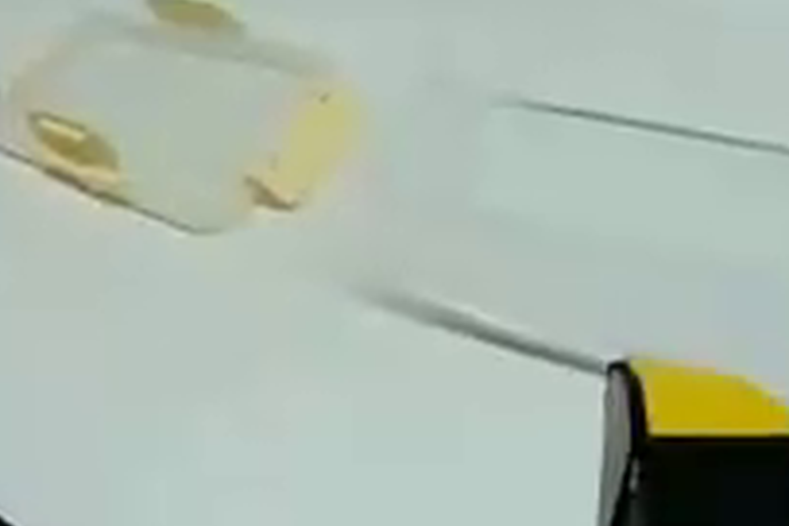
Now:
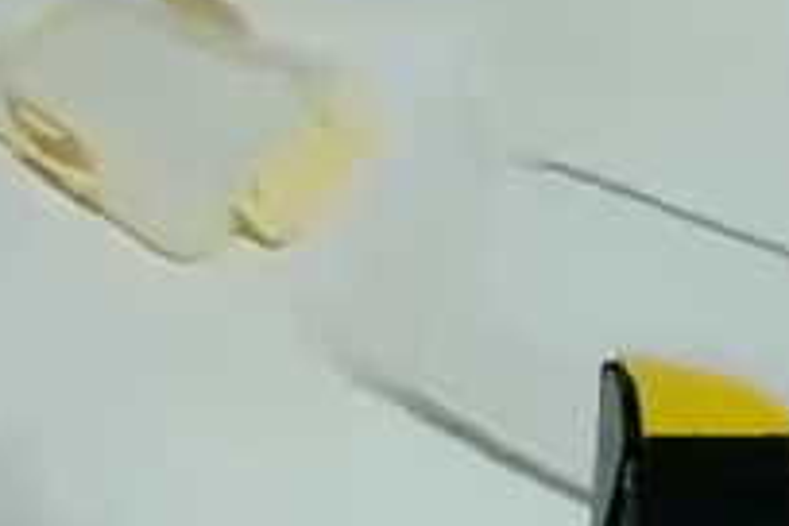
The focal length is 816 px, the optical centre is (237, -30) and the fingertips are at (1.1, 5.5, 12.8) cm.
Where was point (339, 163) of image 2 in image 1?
[341, 131]
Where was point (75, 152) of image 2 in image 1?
[99, 153]
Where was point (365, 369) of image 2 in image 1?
[386, 296]
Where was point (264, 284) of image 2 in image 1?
[285, 241]
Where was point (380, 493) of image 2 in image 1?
[415, 398]
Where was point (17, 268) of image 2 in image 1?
[51, 262]
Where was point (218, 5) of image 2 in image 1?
[211, 12]
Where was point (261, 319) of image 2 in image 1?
[283, 271]
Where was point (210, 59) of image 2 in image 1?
[212, 61]
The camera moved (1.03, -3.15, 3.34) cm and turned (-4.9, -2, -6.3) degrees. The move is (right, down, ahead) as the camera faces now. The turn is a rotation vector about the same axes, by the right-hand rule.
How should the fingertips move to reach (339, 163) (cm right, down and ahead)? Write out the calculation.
Same point in image 1: (341, 131)
Lens distortion: small
Corrected for the turn = (341, 131) rotated by (4.9, 2, 6.3) degrees = (354, 72)
Parallax in y = 72 - 163 = -91 px
Pixels from centre = 72 - (-30) = 102 px
Depth = (focal length * move down - pixels from centre * move ahead) / parallax = (816 * (-3.15) - 102 * 3.34) / (-91) = (-2570.4 - 340.68) / (-91) = -2911.08 / (-91) = 32.0 cm
Right of the camera: about 4.1 cm
Down from the camera: about 7.8 cm
Offset = (right, down, depth) - fingertips = (4.1, 7.8, 32.0) - (1.1, 5.5, 12.8) = (3.0, 2.3, 19.2) cm
Is that point where the fingertips would close? no
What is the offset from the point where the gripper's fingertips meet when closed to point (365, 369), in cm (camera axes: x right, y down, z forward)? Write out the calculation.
Same point in image 1: (386, 296)
Lens distortion: too large to triangulate
Estimated depth: about 23.9 cm
Right of the camera: about 4.1 cm
Down from the camera: about 12.9 cm
Offset = (right, down, depth) - fingertips = (4.1, 12.9, 23.9) - (1.1, 5.5, 12.8) = (3.0, 7.4, 11.1) cm
Is that point where the fingertips would close? no
